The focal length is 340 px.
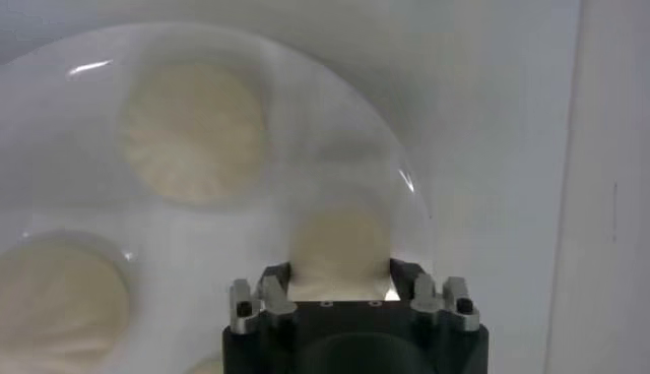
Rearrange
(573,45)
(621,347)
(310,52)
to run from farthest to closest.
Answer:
1. (621,347)
2. (573,45)
3. (310,52)

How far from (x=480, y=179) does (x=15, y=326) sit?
0.336m

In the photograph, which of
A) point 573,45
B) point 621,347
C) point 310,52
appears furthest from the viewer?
point 621,347

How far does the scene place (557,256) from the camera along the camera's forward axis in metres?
0.327

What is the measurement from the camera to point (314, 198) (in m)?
0.239

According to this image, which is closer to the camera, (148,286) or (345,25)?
(148,286)

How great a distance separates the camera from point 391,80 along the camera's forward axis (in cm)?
25.7

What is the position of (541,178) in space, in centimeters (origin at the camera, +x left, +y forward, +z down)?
(-20.2, 31.2, -1.4)

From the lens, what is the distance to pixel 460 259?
290 millimetres

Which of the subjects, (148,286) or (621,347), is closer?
(148,286)

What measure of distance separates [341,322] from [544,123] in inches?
11.02

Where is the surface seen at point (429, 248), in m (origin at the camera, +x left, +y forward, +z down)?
(-0.079, 0.261, 0.043)

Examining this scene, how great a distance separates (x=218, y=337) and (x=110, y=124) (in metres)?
0.152

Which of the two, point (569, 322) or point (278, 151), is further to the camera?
point (569, 322)

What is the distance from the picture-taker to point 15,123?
174mm

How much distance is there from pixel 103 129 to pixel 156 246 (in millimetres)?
76

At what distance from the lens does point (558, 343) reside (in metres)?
0.337

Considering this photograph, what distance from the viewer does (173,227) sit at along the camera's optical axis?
0.701ft

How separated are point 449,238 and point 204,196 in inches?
7.83

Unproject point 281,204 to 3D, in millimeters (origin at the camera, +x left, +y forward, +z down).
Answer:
(32, 234, 8)

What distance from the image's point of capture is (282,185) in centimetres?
23.2

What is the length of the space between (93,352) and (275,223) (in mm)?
133

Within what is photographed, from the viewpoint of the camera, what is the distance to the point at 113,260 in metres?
0.204
